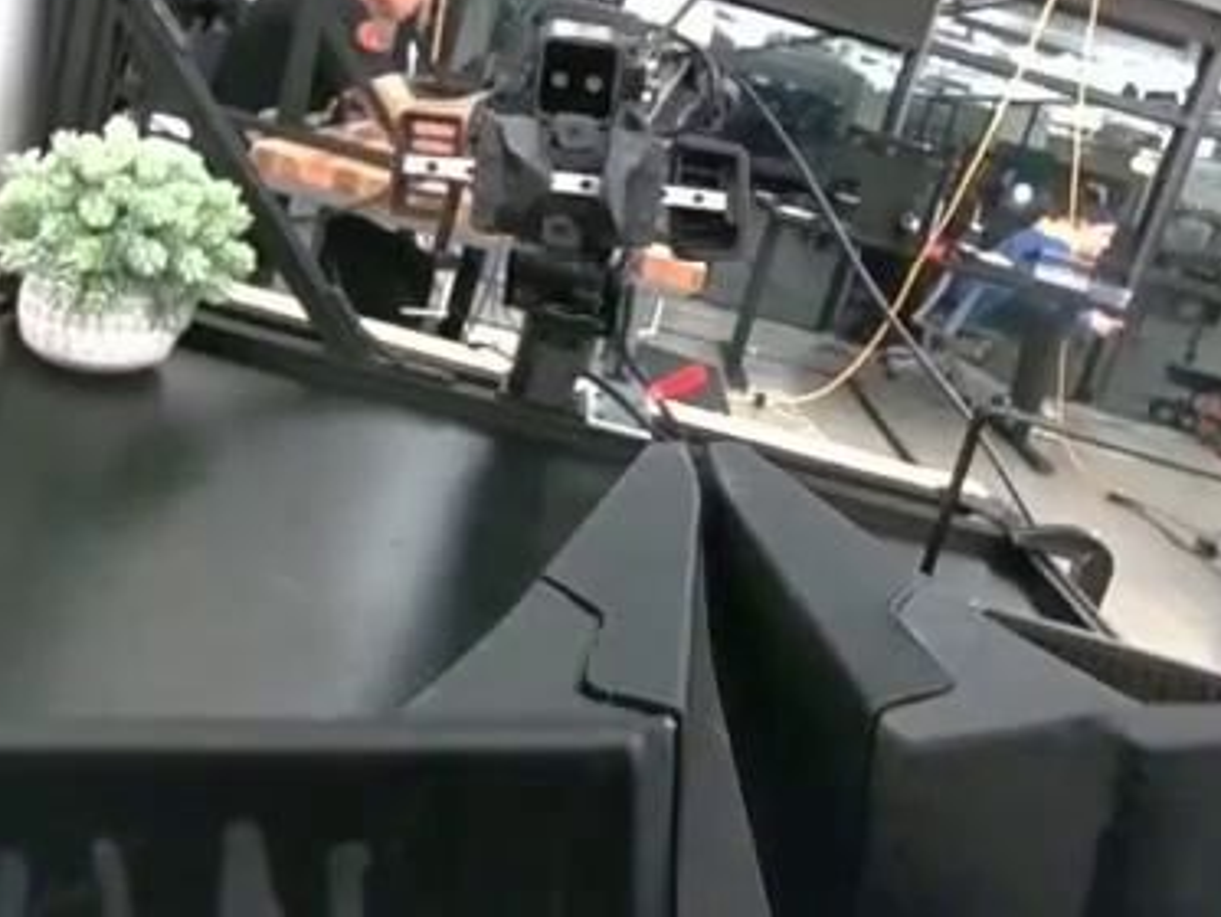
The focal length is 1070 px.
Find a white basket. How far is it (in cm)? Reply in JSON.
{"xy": [119, 338], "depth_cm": 68.1}
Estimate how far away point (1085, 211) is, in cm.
449.2
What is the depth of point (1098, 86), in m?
4.43
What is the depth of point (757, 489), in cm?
9.3
